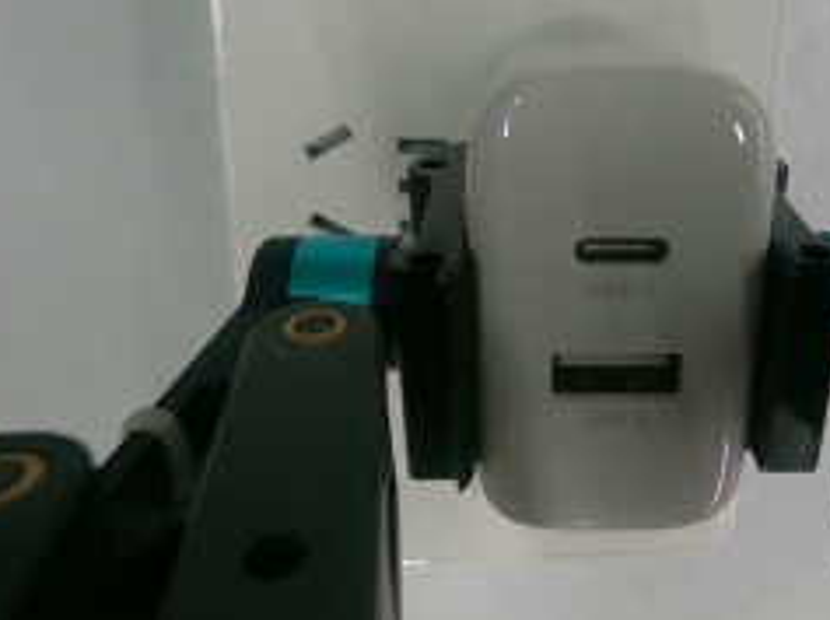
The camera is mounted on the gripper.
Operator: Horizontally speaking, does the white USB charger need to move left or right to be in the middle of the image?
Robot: Left.
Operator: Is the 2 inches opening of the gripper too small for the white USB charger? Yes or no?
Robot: No.
